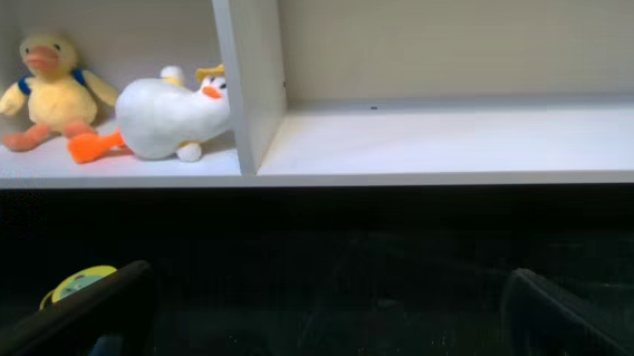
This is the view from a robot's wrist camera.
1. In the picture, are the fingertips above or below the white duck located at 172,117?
Below.
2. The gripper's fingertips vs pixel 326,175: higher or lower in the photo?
Lower.
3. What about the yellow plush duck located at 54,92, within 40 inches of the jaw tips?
Yes.
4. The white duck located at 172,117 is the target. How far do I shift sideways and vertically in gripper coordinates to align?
5.7 inches to the left, 1.8 inches down.
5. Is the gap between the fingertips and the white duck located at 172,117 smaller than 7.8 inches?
No.
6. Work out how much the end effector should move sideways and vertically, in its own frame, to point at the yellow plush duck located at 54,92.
12.2 inches to the left, 2.0 inches down.
